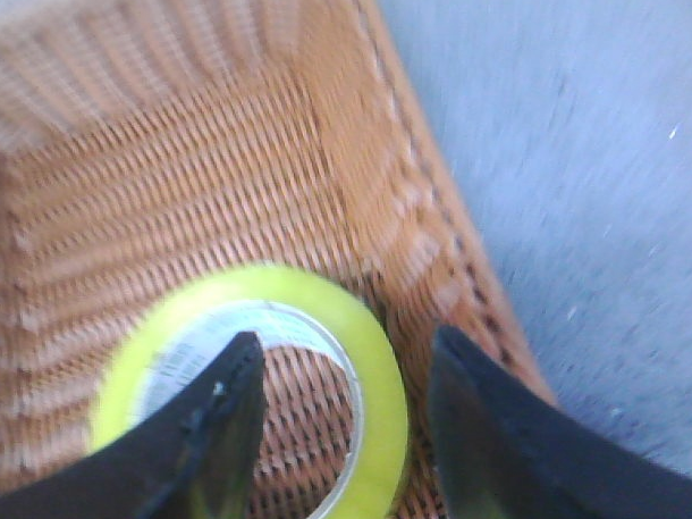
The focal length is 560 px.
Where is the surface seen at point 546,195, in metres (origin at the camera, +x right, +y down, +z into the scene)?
(0.100, -0.032, 0.280)

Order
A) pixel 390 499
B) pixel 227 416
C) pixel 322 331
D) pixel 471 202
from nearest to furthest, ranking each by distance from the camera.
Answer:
pixel 227 416, pixel 390 499, pixel 322 331, pixel 471 202

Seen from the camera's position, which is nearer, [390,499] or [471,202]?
[390,499]

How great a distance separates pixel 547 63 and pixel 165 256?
0.231 m

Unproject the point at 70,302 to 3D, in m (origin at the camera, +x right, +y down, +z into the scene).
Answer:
(-0.135, 0.021, 0.277)

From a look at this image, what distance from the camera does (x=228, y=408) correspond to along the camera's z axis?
0.093 m

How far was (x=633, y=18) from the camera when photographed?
0.312m

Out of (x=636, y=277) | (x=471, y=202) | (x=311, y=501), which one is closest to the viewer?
(x=311, y=501)

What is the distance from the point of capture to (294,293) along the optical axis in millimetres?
208

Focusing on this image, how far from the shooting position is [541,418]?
0.079 m

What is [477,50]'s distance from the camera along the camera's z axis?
319 mm

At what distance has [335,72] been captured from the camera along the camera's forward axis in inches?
10.93

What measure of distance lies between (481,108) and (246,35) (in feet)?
0.440

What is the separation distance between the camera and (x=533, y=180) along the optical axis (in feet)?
0.933

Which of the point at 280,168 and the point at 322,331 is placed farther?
the point at 280,168

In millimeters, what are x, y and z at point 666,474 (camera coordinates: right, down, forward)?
(36, 24, 64)

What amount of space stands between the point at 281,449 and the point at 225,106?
0.604 feet

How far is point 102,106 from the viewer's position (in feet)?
1.016

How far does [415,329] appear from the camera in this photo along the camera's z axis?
0.771 feet

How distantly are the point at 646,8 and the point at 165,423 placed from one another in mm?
347

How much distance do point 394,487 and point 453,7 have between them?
0.275 m

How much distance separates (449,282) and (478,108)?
0.448 ft

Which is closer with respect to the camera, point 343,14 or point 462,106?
point 343,14
